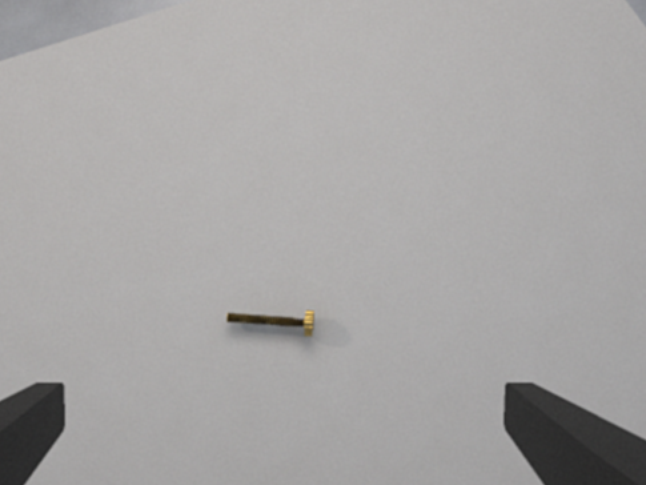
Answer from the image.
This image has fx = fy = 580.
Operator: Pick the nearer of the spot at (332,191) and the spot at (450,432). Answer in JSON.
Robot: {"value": "spot at (450,432)"}
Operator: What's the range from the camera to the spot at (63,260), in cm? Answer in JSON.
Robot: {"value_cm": 23.1}
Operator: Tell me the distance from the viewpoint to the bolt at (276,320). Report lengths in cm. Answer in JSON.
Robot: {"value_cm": 21.4}
